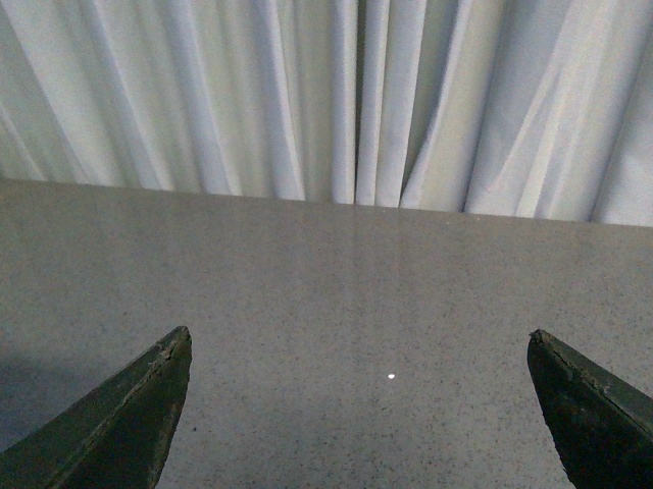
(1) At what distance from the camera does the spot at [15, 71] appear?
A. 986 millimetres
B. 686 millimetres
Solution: B
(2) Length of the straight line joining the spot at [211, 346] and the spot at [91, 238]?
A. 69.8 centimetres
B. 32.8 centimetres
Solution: B
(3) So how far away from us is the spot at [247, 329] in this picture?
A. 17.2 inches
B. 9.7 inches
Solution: A
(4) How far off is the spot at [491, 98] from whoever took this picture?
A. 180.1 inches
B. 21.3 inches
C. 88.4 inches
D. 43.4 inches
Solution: B
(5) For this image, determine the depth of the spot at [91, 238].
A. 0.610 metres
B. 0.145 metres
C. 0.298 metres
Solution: A
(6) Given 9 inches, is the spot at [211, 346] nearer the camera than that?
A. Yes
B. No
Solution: B
